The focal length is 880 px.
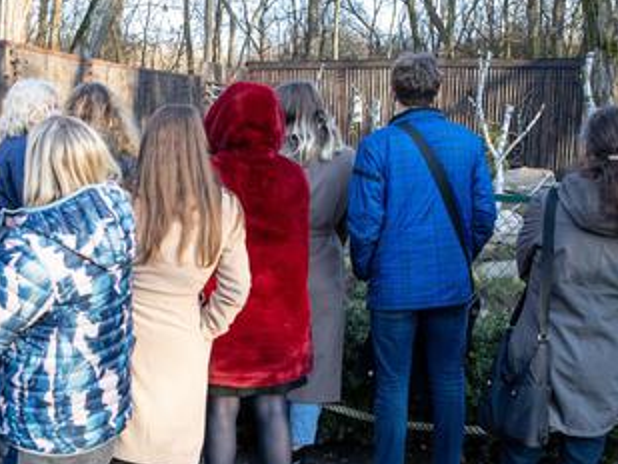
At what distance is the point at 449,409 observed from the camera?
3919mm

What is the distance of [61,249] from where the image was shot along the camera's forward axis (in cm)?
239

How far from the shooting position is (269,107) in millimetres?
3374

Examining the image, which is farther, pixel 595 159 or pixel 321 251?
pixel 321 251

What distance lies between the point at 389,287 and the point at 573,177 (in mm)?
925

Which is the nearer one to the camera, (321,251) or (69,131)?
(69,131)

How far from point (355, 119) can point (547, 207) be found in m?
14.5

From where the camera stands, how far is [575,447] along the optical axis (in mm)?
3245

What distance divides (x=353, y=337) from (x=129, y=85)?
7.20 m

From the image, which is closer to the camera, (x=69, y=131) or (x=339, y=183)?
(x=69, y=131)

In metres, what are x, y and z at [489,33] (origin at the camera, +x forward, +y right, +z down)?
(33.50, 6.47, -7.18)

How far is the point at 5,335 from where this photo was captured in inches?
92.4

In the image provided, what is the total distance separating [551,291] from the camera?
10.5ft

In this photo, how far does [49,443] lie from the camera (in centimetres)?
245

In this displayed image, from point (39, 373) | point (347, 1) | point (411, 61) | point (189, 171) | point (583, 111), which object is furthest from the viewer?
point (347, 1)

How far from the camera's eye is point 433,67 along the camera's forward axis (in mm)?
3842

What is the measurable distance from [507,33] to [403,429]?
94.8 feet

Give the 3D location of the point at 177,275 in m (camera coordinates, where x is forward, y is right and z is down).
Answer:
(3.00, -0.45, 0.15)

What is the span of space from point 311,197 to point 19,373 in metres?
1.71

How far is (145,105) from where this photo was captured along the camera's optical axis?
1153 centimetres

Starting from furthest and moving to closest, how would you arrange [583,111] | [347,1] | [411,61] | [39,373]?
[347,1] → [583,111] → [411,61] → [39,373]

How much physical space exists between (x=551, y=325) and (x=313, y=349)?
1.11m

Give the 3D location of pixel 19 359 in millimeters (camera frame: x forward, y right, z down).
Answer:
(2449, -833, 363)
